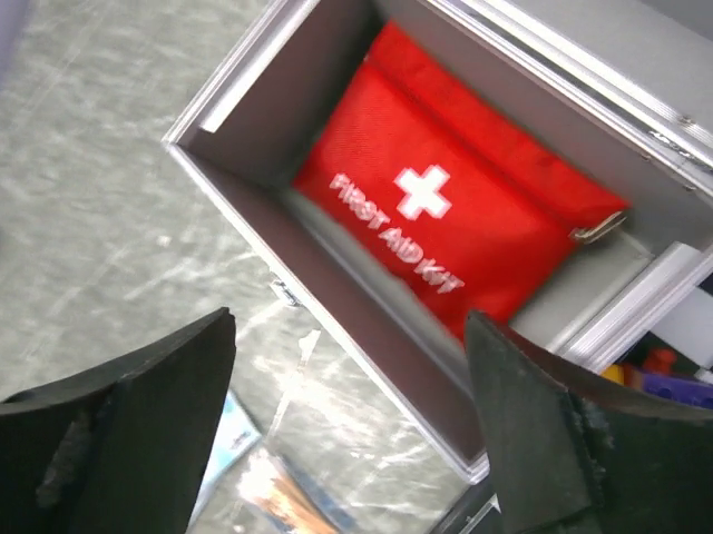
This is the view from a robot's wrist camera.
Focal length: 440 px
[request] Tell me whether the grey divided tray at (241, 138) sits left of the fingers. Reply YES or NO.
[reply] YES
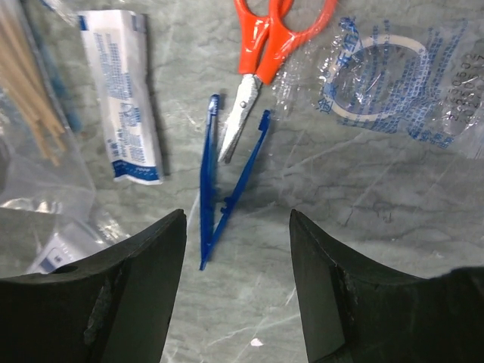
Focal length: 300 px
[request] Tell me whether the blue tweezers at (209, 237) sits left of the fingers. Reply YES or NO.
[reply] YES
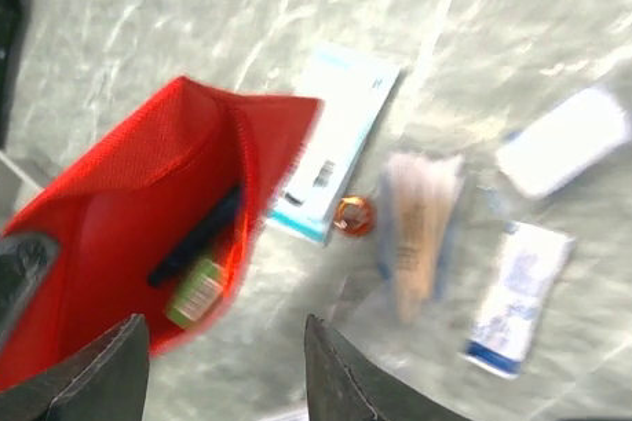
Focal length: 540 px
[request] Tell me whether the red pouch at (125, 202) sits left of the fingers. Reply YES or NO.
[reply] YES
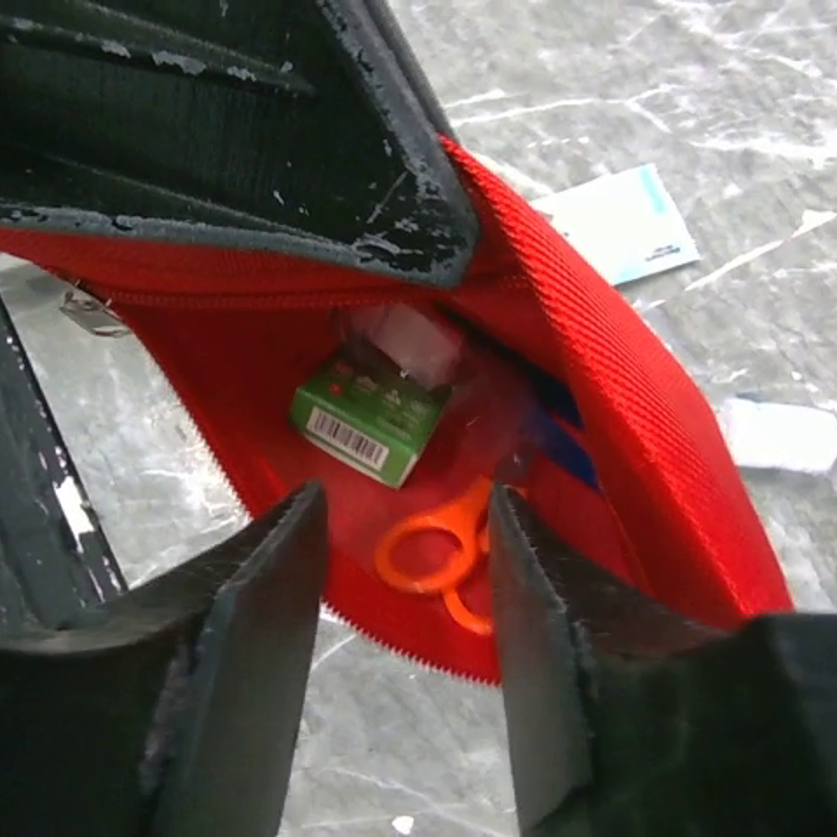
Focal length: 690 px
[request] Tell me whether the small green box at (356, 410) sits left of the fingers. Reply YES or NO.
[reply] YES
